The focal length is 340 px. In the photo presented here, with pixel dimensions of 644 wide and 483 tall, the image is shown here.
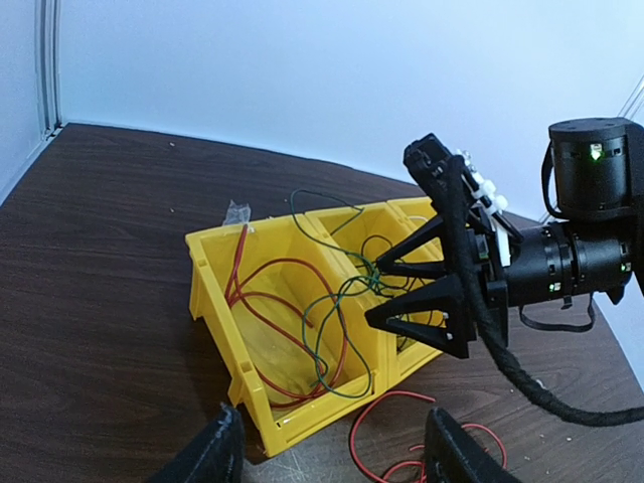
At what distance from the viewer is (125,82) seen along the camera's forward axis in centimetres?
43.3

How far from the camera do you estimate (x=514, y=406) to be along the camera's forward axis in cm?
34.7

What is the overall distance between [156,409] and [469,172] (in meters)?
0.28

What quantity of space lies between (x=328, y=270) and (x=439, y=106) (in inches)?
17.18

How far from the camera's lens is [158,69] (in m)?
0.43

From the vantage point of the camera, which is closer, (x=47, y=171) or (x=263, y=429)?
(x=263, y=429)

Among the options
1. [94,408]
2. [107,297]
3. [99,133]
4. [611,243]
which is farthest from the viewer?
[99,133]

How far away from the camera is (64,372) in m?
0.21

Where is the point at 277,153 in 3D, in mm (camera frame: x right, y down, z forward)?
(-89, -165, 548)

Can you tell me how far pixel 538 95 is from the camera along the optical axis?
0.56m

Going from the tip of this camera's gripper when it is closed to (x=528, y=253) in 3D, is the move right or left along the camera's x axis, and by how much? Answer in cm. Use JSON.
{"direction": "right", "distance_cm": 12.5}

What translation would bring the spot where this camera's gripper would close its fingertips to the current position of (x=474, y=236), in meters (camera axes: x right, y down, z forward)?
(0.089, -0.062, 0.106)

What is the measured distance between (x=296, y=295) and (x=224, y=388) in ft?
0.40

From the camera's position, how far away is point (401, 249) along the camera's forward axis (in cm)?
27.9

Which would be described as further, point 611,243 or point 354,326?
point 354,326

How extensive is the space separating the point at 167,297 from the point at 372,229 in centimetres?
24.4

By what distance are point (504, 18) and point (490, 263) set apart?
52.3 cm

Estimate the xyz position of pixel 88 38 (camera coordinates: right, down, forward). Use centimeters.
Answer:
(-37.9, -33.3, 36.2)

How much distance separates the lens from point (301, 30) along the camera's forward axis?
1.432 ft

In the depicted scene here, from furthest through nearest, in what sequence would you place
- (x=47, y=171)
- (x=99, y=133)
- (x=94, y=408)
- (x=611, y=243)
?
1. (x=99, y=133)
2. (x=47, y=171)
3. (x=94, y=408)
4. (x=611, y=243)

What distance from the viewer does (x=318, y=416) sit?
0.24 metres

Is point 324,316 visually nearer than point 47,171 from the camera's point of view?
Yes

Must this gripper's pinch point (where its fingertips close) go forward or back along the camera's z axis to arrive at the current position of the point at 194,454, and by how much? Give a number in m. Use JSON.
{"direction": "back", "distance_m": 0.029}

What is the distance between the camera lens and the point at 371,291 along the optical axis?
11.31 inches

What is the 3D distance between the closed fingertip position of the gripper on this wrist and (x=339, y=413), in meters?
0.17

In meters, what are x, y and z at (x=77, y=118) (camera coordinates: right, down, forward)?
(-0.445, -0.235, 0.451)

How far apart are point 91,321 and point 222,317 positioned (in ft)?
0.47
